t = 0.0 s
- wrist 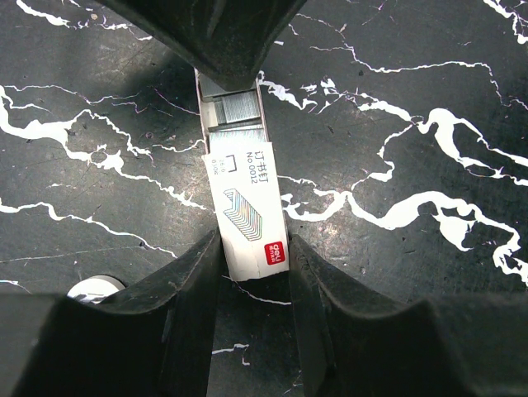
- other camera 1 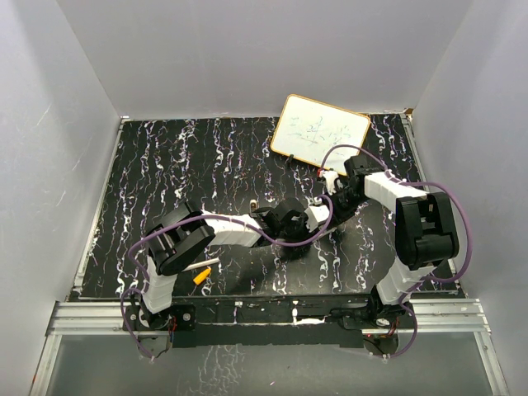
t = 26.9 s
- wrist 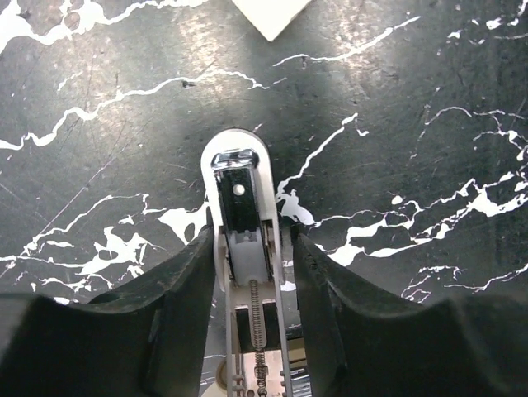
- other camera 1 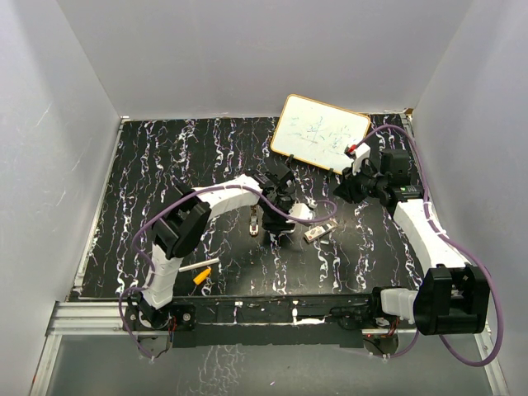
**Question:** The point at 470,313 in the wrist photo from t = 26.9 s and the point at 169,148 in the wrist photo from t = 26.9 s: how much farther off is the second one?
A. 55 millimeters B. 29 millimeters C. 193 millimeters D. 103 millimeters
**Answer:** D.

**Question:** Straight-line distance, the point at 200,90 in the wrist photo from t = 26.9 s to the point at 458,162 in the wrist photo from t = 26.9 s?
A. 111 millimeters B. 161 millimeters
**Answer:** A.

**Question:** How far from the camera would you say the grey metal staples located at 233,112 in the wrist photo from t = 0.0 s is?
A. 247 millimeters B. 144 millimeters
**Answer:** B.

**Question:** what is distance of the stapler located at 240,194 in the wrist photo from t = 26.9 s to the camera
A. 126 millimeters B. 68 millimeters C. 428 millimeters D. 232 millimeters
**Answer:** A.

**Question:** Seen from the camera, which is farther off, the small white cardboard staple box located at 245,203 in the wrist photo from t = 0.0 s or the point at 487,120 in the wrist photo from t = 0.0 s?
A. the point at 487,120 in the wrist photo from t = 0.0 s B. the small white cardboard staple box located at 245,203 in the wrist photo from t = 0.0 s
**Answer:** A.

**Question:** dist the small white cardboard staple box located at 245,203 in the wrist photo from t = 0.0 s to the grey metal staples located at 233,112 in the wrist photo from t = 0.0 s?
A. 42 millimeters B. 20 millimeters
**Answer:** A.

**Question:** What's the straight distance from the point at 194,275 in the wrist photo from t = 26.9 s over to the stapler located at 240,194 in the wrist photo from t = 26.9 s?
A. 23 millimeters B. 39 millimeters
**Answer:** B.

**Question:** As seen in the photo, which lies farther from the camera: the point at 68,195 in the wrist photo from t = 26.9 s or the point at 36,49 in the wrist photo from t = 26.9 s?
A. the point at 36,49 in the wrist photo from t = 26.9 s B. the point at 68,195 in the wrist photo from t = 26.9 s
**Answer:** B.

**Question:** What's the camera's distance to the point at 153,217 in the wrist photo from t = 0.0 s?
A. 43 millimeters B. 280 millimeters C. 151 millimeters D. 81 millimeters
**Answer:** C.

